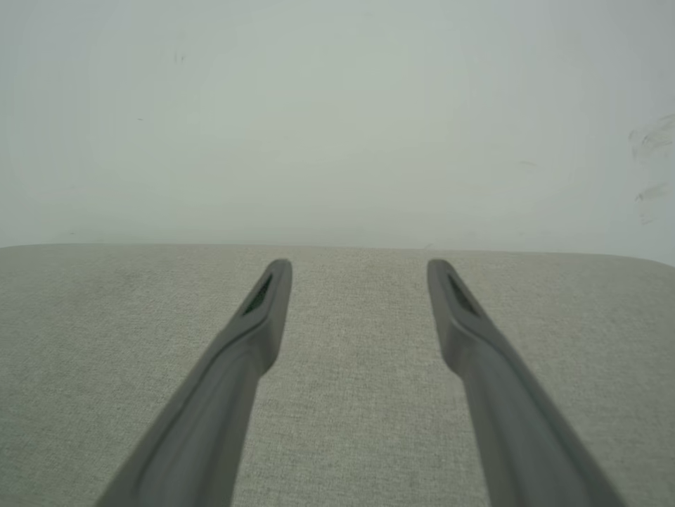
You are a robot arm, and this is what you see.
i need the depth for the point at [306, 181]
610 millimeters
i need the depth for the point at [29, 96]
621 millimeters
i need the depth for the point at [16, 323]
366 millimeters
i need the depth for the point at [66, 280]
441 millimeters
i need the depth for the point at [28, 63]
591 millimeters
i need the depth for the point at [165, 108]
589 millimeters
